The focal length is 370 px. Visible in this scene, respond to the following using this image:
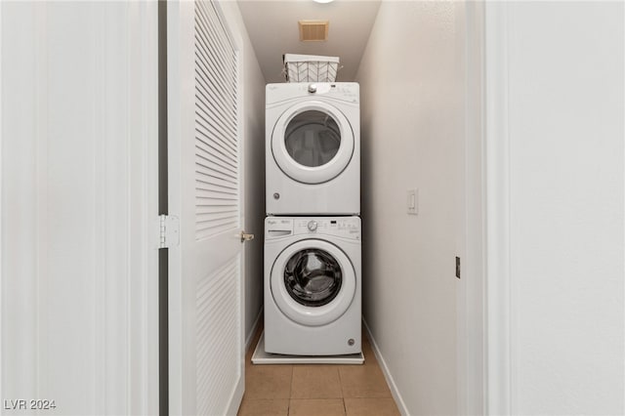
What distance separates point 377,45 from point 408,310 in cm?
164

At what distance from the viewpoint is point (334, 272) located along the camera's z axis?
237cm

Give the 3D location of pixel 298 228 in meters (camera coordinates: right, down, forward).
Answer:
(-0.09, 0.13, 2.34)

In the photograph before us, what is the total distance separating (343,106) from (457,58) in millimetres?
1538

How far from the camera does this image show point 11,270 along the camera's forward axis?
63cm

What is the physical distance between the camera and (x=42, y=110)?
2.21 feet

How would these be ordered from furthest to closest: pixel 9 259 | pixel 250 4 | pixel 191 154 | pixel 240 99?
pixel 250 4, pixel 240 99, pixel 191 154, pixel 9 259

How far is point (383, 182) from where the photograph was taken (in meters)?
2.18

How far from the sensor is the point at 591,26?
66 centimetres

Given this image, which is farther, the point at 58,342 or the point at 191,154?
the point at 191,154

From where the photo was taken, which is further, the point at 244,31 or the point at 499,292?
the point at 244,31

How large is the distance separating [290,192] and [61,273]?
5.67ft

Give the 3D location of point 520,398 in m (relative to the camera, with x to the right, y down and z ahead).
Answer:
(0.38, 0.35, 0.67)

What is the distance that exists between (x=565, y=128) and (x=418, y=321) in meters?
1.04

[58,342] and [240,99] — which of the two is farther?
[240,99]

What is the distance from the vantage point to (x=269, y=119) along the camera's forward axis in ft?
7.82

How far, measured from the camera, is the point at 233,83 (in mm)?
1664

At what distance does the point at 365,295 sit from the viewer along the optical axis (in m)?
2.85

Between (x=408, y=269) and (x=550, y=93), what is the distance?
1097 mm

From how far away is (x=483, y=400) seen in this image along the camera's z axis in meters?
0.69

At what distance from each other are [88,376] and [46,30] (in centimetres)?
65

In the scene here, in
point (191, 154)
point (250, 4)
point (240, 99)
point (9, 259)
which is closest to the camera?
point (9, 259)

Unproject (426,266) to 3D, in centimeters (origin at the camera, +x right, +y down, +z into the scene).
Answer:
(44, 22, 140)
